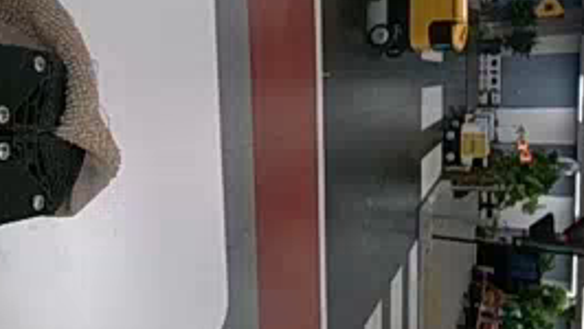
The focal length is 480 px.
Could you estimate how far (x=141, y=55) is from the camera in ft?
1.293

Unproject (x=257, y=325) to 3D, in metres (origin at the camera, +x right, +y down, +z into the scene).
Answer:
(-0.175, 0.792, 2.404)

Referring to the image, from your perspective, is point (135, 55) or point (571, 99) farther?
point (571, 99)

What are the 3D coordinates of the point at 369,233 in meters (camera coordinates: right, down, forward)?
(0.665, 0.596, 4.303)

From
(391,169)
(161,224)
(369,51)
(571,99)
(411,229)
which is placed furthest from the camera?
(571,99)

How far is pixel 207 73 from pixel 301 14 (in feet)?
7.801

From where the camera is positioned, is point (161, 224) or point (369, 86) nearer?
point (161, 224)

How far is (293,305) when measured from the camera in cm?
281.1

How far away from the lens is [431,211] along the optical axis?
6.883 m

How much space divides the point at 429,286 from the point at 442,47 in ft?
13.628

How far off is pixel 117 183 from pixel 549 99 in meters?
15.638

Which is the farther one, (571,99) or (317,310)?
(571,99)

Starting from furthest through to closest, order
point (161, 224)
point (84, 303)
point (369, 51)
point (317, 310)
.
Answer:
point (369, 51)
point (317, 310)
point (161, 224)
point (84, 303)

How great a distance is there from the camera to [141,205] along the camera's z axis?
405 mm

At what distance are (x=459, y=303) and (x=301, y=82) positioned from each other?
9.031 m

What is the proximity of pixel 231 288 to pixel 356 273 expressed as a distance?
80.63 inches

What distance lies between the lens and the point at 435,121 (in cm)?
757.5

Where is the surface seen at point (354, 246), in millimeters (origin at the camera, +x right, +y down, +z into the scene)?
(480, 644, 3890)

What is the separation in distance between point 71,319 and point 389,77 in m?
4.691

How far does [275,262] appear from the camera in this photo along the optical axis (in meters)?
2.570

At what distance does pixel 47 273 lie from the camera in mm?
320

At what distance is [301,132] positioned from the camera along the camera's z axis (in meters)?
2.808

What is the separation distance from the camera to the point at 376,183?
445.6 centimetres
